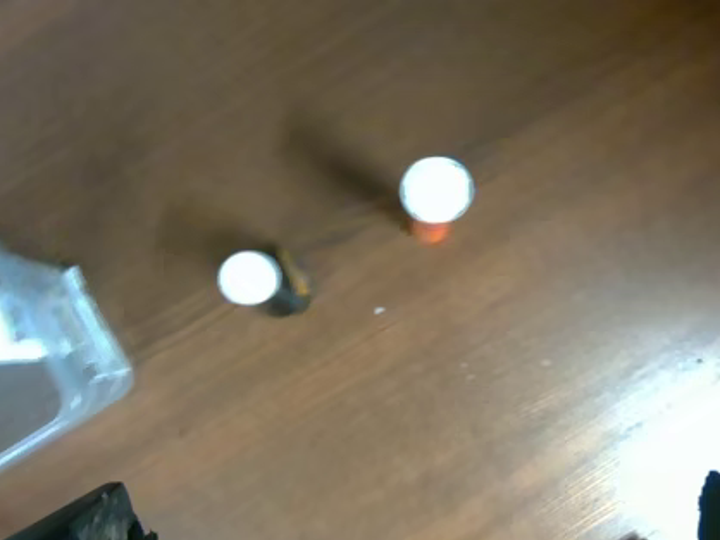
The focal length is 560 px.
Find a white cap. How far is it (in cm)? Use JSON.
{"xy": [436, 183], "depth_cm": 29.4}
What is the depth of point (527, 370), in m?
0.427
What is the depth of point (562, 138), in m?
0.424
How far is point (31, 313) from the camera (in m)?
0.350
